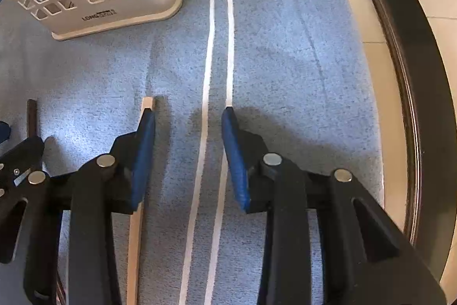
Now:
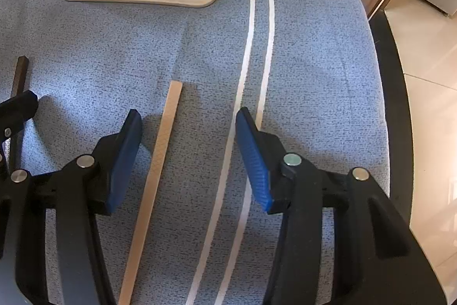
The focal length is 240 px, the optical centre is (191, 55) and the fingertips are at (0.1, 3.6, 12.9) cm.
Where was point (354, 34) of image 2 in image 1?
[322, 5]
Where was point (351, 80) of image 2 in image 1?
[323, 59]
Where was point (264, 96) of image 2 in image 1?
[231, 94]
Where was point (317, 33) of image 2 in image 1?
[280, 15]
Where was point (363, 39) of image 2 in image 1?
[333, 8]
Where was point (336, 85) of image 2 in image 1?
[306, 68]
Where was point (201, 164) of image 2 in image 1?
[178, 168]
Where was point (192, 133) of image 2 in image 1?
[169, 140]
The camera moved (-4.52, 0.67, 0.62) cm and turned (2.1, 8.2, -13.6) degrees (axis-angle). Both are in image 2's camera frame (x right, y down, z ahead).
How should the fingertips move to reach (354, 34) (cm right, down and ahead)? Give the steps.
Match in image 1: (322, 5)
Lens distortion: too large to triangulate
Estimated depth ≈ 14.1 cm
Right of the camera ≈ 11.6 cm
Down from the camera ≈ -1.5 cm
Offset = (right, down, depth) − fingertips = (11.6, -1.5, 14.1) − (0.1, 3.6, 12.9) = (11.5, -5.1, 1.2) cm
Between the fingers? no
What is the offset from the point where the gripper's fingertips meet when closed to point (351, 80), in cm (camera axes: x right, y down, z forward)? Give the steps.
Match in image 1: (323, 59)
Lens distortion: too large to triangulate
Estimated depth ≈ 12.4 cm
Right of the camera ≈ 10.0 cm
Down from the camera ≈ 1.6 cm
Offset = (right, down, depth) − fingertips = (10.0, 1.6, 12.4) − (0.1, 3.6, 12.9) = (9.9, -2.0, -0.5) cm
Between the fingers? no
